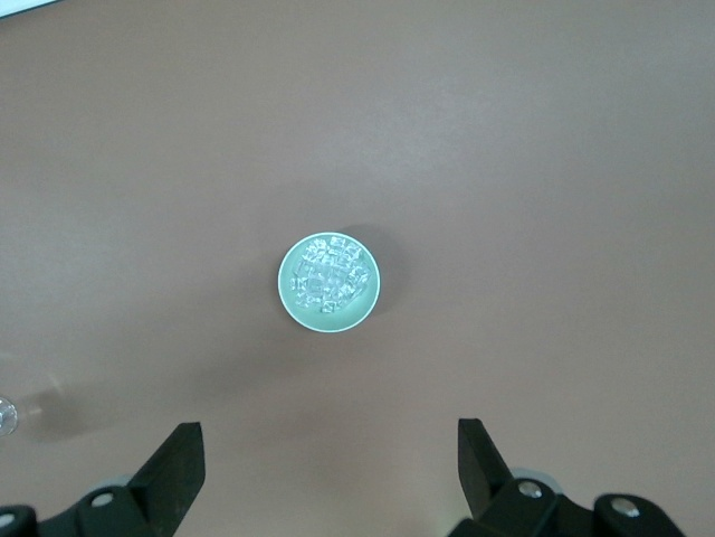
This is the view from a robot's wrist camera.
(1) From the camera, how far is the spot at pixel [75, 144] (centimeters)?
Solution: 59.1
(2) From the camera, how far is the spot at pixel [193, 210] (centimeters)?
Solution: 60.8
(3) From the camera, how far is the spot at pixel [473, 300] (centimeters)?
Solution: 63.1
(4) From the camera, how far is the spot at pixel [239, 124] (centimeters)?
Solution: 58.9
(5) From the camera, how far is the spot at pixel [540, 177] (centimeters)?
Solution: 60.4
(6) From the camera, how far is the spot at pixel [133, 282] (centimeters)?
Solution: 62.3
